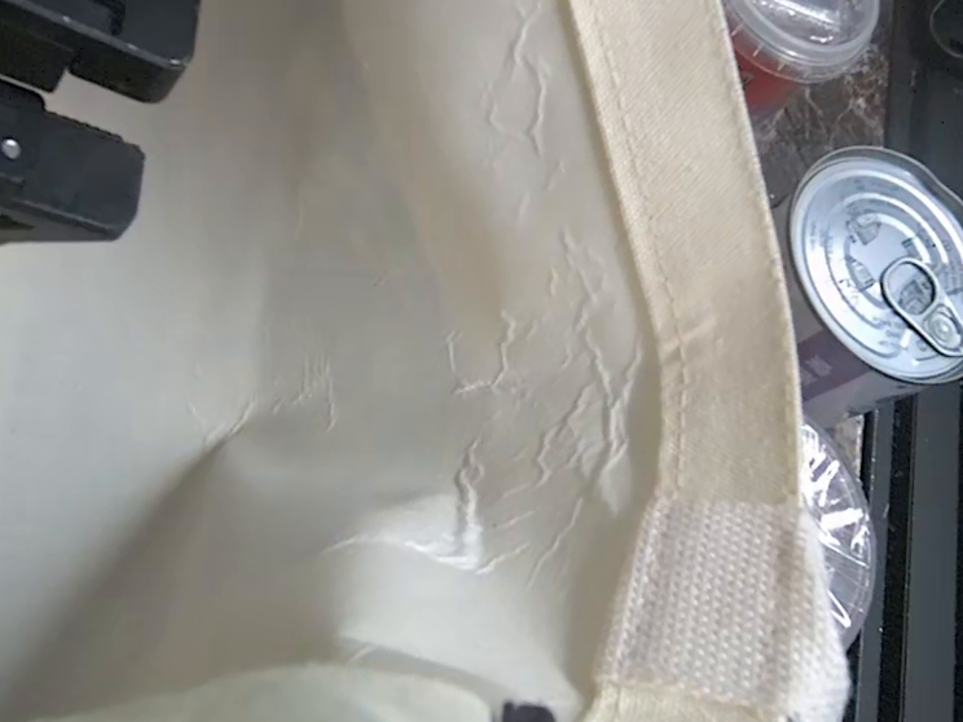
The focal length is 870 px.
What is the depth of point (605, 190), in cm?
19.1
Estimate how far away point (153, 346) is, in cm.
27.0
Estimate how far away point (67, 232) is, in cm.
17.3
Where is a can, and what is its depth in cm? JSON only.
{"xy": [889, 265], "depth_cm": 27.2}
